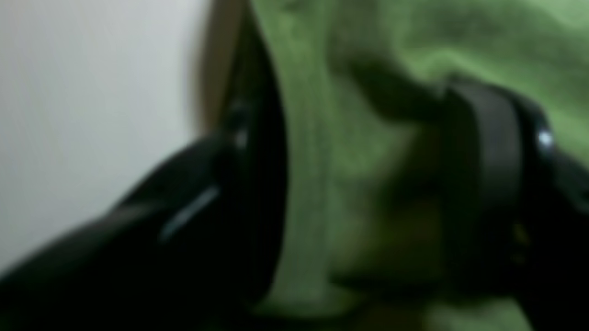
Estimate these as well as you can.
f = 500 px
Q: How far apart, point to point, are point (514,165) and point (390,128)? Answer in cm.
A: 3.8 cm
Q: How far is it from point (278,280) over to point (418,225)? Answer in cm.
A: 3.3 cm
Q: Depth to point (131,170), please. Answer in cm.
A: 12.3 cm
